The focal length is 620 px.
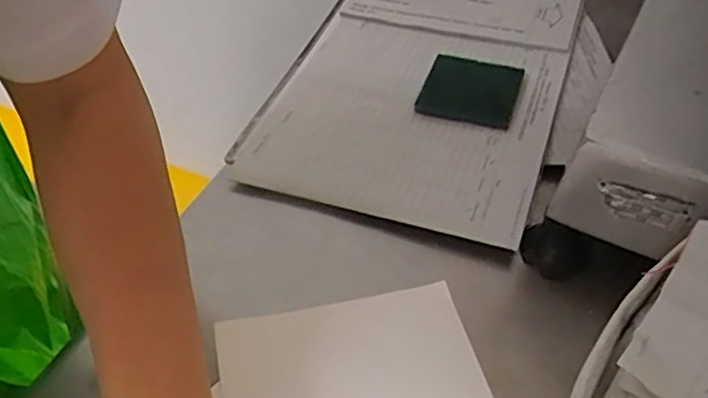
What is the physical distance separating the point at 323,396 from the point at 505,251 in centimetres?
15.5

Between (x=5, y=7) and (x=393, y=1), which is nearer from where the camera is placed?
(x=5, y=7)

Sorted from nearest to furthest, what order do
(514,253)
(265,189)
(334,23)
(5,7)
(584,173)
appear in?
1. (5,7)
2. (584,173)
3. (514,253)
4. (265,189)
5. (334,23)

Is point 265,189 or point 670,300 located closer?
point 670,300

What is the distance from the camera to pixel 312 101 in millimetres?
510

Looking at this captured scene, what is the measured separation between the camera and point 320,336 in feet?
1.177

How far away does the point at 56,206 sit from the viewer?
296 millimetres

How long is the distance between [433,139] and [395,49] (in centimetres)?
13.5

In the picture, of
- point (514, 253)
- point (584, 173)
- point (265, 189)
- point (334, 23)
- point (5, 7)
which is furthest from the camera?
point (334, 23)

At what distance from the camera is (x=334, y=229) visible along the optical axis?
0.430 metres

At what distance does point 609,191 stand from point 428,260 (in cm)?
12.3

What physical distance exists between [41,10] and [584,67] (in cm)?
43.9

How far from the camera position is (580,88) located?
1.746 ft

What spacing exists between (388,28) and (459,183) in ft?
0.719

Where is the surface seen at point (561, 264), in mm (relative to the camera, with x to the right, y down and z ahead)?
(133, 42, 396)

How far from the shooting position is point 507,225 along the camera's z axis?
16.28 inches

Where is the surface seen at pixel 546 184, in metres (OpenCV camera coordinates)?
(0.142, -0.011, 0.456)

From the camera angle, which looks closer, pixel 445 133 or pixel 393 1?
pixel 445 133

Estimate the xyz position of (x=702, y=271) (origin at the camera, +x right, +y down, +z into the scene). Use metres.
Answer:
(0.156, 0.032, 0.276)

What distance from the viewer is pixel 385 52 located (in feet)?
1.855

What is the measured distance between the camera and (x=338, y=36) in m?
0.585

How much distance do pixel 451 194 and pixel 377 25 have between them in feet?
0.773

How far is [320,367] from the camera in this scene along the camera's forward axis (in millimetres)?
347
